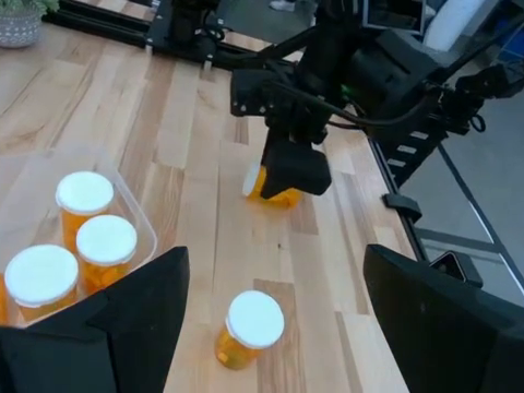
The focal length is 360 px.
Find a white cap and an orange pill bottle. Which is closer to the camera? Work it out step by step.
White cap: pixel (43, 268), depth ≈ 21.9 cm
Orange pill bottle: pixel (253, 325), depth ≈ 27.0 cm
Comparison: 21.9 < 27.0
Closer: white cap
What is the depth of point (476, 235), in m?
2.17
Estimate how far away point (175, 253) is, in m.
0.10
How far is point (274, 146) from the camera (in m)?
0.35
